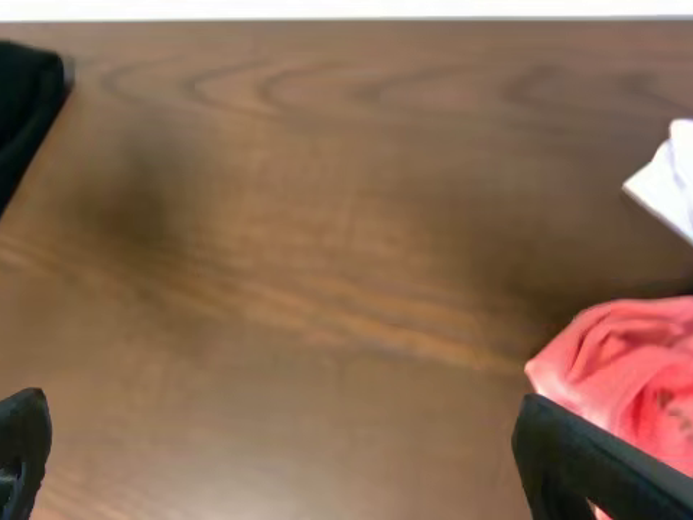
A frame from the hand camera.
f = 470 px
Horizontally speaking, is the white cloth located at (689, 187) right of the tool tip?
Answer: Yep.
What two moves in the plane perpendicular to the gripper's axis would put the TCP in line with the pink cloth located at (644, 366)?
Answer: Right 20.7 centimetres; down 9.6 centimetres.
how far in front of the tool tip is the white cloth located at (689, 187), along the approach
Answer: 25.6 centimetres.
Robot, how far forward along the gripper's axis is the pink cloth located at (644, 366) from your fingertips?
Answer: 14.7 centimetres.
